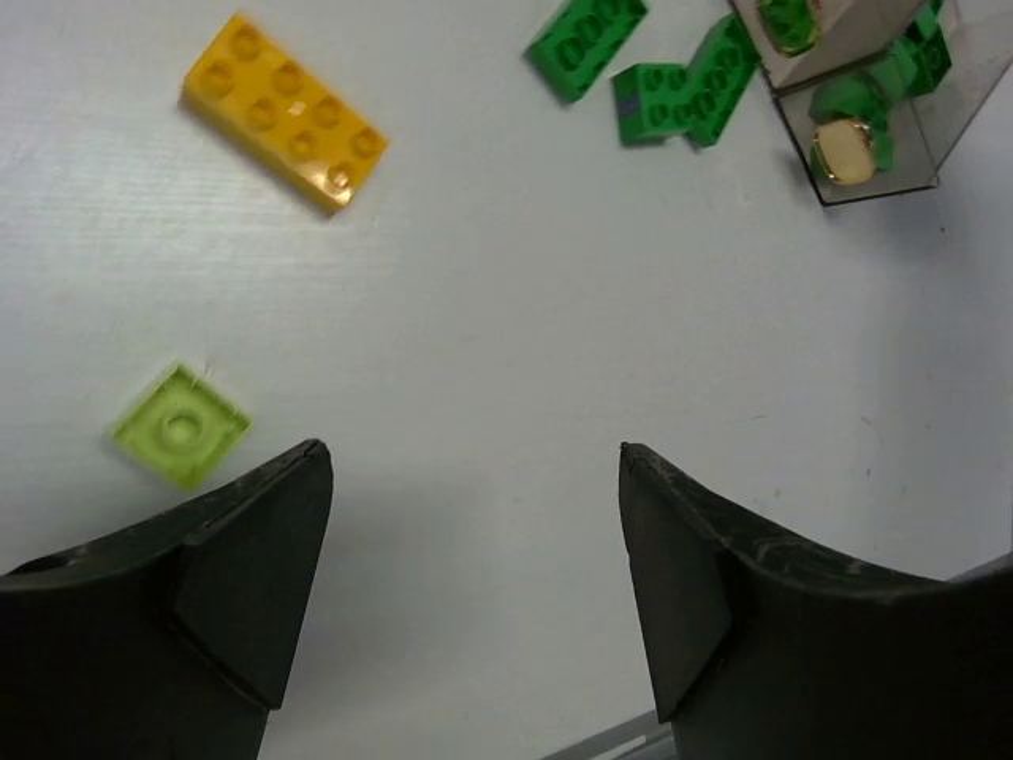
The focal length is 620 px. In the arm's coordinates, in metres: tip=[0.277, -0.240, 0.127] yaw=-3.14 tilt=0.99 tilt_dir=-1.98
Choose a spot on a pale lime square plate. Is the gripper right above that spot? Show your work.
Pale lime square plate: pixel (181, 425)
Where the gripper would land: (335, 425)
Gap right in the picture: about -0.056 m
Gap up in the picture: about 0.003 m
Picture right, in the arm's axes = (cos(yaw), sin(yaw)) = (cos(-3.14), sin(-3.14)) = (-1.000, -0.002)
Picture up, in the arm's axes = (-sin(yaw), cos(yaw)) = (0.002, -1.000)
Move = gap right * picture right + gap up * picture up = -0.056 * (-1.000, -0.002) + 0.003 * (0.002, -1.000) = (0.056, -0.003) m
Goal = tip + move = (0.277, -0.240) + (0.056, -0.003) = (0.333, -0.243) m
Distance to move = sqrt(0.056^2 + (-0.003)^2) = 0.056 m
Lined up (within 0.02 m)? 0.056 >= 0.02, so no
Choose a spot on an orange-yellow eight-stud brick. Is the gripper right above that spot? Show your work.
Orange-yellow eight-stud brick: pixel (285, 111)
Where the gripper would land: (335, 425)
Gap right in the picture: about -0.024 m
Gap up in the picture: about 0.110 m
Picture right, in the arm's axes = (cos(yaw), sin(yaw)) = (cos(-3.14), sin(-3.14)) = (-1.000, -0.002)
Picture up, in the arm's axes = (-sin(yaw), cos(yaw)) = (0.002, -1.000)
Move = gap right * picture right + gap up * picture up = -0.024 * (-1.000, -0.002) + 0.110 * (0.002, -1.000) = (0.024, -0.110) m
Goal = tip + move = (0.277, -0.240) + (0.024, -0.110) = (0.301, -0.350) m
Distance to move = sqrt(0.024^2 + (-0.110)^2) = 0.113 m
Lined up (within 0.02 m)? 0.113 >= 0.02, so no
